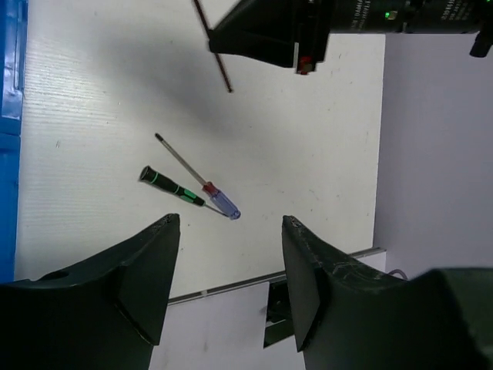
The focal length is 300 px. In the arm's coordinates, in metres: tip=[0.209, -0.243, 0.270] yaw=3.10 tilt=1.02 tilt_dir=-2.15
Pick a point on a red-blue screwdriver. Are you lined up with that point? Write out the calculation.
Red-blue screwdriver: at (218, 196)
Where the gripper would land if it went straight down: (95, 191)
Gap right in the picture ≈ 0.162 m
Gap up in the picture ≈ -0.015 m
Picture right, in the arm's axes = (cos(yaw), sin(yaw)) = (cos(3.10), sin(3.10)) = (-0.999, 0.042)
Picture up, in the arm's axes = (-sin(yaw), cos(yaw)) = (-0.042, -0.999)
Move = gap right × picture right + gap up × picture up = 0.162 × (-0.999, 0.042) + (-0.015) × (-0.042, -0.999) = (-0.161, 0.022) m
Goal = tip + move = (0.209, -0.243) + (-0.161, 0.022) = (0.048, -0.221) m
Distance to move = √((-0.161)² + 0.022²) = 0.162 m
Lined up (within 0.02 m)? 0.162 ≥ 0.02, so no
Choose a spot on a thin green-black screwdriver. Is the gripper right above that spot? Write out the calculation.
Thin green-black screwdriver: at (149, 176)
Where the gripper would land if it went straight down: (95, 191)
Gap right in the picture ≈ 0.059 m
Gap up in the picture ≈ 0.015 m
Picture right, in the arm's axes = (cos(yaw), sin(yaw)) = (cos(3.10), sin(3.10)) = (-0.999, 0.042)
Picture up, in the arm's axes = (-sin(yaw), cos(yaw)) = (-0.042, -0.999)
Move = gap right × picture right + gap up × picture up = 0.059 × (-0.999, 0.042) + 0.015 × (-0.042, -0.999) = (-0.060, -0.013) m
Goal = tip + move = (0.209, -0.243) + (-0.060, -0.013) = (0.149, -0.256) m
Distance to move = √((-0.060)² + (-0.013)²) = 0.061 m
Lined up (within 0.02 m)? 0.061 ≥ 0.02, so no
